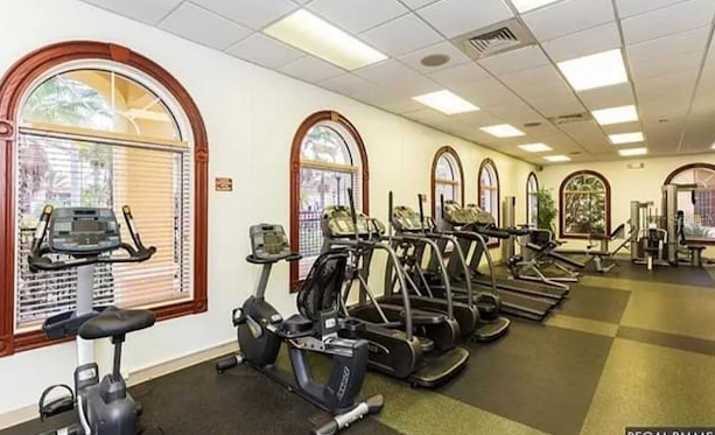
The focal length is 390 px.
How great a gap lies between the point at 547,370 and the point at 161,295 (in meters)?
3.45

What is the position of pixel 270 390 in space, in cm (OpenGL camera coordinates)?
(-68, -135, -302)

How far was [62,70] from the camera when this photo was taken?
2.87 metres

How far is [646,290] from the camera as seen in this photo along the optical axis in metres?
6.48

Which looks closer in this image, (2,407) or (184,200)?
(2,407)

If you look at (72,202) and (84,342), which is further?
(72,202)

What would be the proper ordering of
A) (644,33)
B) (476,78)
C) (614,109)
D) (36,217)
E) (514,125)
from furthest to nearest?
(514,125), (614,109), (476,78), (644,33), (36,217)

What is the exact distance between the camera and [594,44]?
356 cm

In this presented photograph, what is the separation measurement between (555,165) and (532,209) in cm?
177

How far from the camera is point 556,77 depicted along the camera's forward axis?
445 centimetres

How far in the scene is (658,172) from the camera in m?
10.9

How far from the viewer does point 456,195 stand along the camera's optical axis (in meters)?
7.91

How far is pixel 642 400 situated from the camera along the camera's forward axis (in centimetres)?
277

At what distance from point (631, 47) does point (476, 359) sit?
327 cm

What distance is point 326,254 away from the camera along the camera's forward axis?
2.72m

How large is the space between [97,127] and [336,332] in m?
2.44

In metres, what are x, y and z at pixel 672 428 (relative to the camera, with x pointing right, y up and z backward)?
(2.00, -1.34, -2.44)

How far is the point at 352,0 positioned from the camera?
287 centimetres

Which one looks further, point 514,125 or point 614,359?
point 514,125

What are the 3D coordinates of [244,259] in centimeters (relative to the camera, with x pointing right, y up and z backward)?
(-115, -43, -392)

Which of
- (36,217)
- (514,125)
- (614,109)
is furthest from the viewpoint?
(514,125)

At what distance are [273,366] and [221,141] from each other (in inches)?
84.6

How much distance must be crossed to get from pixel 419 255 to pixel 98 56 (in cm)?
387
